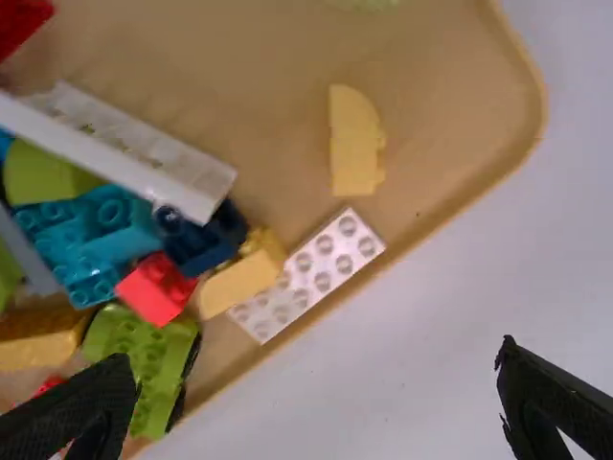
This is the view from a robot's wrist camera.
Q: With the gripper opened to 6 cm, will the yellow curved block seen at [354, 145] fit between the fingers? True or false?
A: true
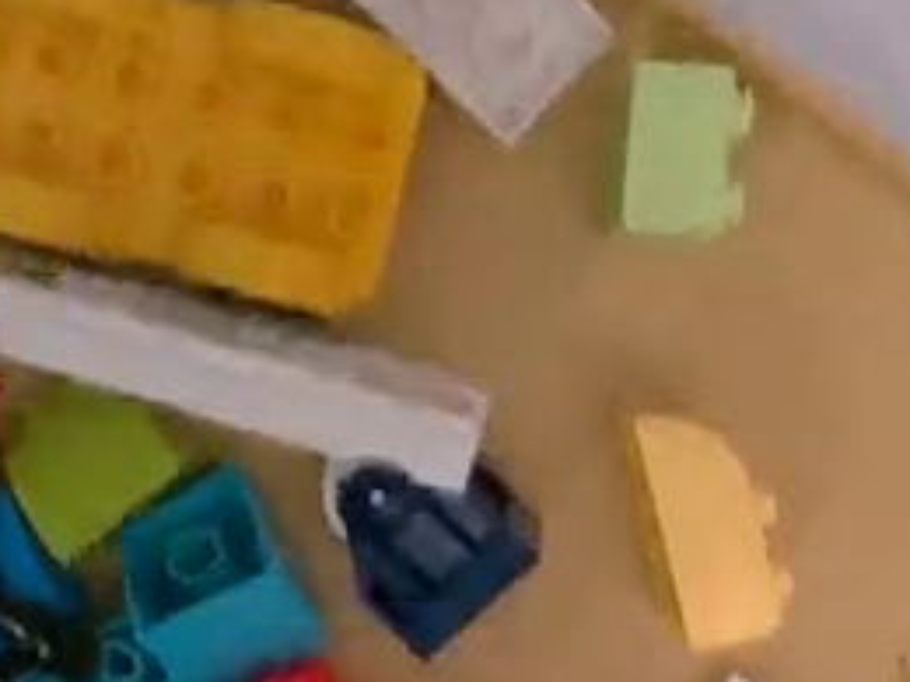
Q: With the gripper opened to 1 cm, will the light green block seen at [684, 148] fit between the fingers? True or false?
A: false
